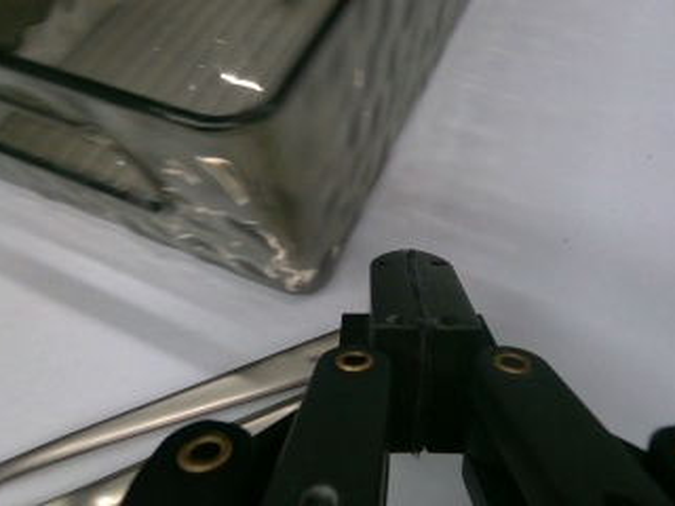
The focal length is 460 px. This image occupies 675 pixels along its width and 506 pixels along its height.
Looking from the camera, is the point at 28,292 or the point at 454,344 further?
the point at 28,292

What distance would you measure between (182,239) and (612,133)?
0.15 m

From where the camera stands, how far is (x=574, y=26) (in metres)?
0.18

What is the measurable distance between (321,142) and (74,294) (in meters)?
0.10

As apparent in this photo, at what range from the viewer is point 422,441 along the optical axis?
0.253ft

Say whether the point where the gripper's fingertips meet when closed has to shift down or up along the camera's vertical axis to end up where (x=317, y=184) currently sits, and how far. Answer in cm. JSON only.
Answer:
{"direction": "up", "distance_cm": 2.4}

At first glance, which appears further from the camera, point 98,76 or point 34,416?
point 98,76

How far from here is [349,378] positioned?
67mm

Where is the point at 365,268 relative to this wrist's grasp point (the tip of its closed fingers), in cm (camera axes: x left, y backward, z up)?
(0.5, -3.2, 0.4)

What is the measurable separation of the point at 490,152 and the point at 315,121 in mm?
89

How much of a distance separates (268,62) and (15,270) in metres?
0.12

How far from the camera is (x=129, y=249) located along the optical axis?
15.6 cm

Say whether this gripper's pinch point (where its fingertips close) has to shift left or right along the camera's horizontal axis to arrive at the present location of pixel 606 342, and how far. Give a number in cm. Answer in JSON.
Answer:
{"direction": "right", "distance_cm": 6.2}

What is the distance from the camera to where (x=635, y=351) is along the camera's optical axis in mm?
124

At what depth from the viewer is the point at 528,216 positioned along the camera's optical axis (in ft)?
0.48

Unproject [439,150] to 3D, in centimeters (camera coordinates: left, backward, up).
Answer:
(-3.6, -16.0, 3.6)

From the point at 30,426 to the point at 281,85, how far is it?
12.4cm

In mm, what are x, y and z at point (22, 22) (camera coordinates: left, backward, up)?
(128, -192, 94)

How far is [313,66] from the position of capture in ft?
0.27

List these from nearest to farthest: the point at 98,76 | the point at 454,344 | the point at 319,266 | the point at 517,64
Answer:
the point at 454,344 → the point at 319,266 → the point at 517,64 → the point at 98,76

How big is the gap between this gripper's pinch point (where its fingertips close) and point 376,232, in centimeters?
4.0

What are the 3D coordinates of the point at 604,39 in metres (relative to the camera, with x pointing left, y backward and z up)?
(-0.106, -0.175, 0.085)

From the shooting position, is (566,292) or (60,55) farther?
(60,55)

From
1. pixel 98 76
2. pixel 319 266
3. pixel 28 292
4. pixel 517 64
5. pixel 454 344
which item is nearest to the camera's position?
pixel 454 344

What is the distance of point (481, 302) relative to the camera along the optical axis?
135 millimetres

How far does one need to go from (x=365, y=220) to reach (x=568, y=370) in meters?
0.07

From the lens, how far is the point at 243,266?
0.14m
